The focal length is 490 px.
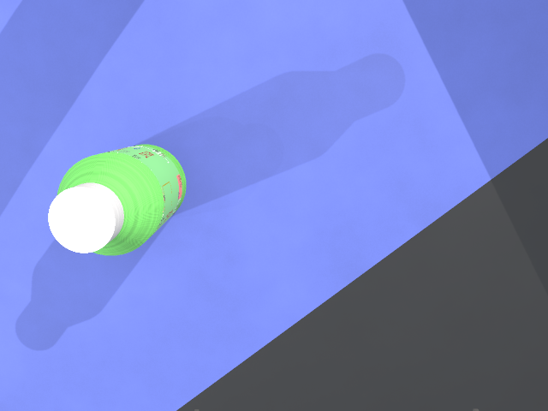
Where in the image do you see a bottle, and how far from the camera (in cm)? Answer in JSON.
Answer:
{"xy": [116, 199], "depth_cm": 22.3}

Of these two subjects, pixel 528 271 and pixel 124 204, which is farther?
pixel 528 271

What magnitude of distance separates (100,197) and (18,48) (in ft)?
0.53

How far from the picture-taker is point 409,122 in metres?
0.32

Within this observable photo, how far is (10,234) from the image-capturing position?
33.2 centimetres

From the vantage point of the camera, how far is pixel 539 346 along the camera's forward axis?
34.6 cm

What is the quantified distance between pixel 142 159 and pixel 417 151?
0.570 feet

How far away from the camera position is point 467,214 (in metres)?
0.33

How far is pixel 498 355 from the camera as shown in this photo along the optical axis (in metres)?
0.35

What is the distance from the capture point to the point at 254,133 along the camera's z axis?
0.32m

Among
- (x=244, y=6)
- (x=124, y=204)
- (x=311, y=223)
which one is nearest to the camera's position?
(x=124, y=204)

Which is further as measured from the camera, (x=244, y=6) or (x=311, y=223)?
(x=311, y=223)

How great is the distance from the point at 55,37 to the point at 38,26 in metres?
0.01

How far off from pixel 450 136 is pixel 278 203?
11.8cm

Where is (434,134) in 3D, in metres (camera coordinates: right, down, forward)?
(0.103, -0.045, 0.319)

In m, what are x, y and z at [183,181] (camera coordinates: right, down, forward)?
(-0.059, -0.016, 0.317)

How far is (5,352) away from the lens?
348mm

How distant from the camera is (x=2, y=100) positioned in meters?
0.32
